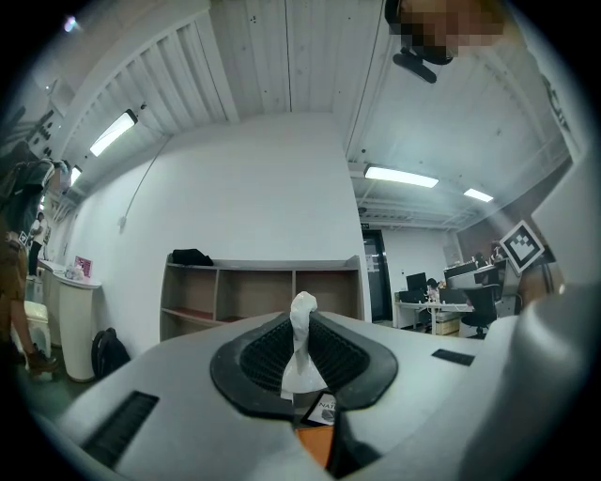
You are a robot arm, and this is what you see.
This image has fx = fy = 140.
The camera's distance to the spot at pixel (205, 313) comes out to 0.55 meters.
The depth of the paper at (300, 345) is 0.10 meters.
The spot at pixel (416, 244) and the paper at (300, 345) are 4.60 meters apart.
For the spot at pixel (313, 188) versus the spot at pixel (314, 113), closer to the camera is the spot at pixel (313, 188).
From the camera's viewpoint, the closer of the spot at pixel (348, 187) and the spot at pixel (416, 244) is the spot at pixel (348, 187).
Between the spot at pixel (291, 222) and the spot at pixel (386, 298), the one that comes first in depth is the spot at pixel (291, 222).
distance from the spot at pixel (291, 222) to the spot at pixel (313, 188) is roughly 0.26 meters
